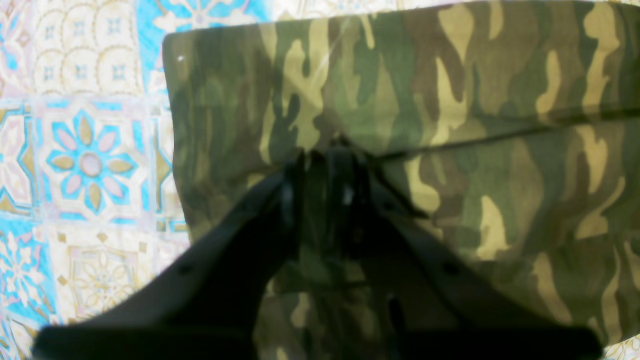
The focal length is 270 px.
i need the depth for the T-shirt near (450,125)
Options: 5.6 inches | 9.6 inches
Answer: 5.6 inches
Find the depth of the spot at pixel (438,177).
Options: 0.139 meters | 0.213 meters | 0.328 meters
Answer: 0.139 meters
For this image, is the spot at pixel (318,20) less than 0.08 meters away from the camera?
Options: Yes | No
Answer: No
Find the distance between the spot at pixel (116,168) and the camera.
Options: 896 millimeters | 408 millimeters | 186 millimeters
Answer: 186 millimeters
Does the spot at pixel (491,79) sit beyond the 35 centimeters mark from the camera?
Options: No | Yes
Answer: No
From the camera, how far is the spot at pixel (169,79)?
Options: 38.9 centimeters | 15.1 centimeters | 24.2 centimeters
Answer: 15.1 centimeters
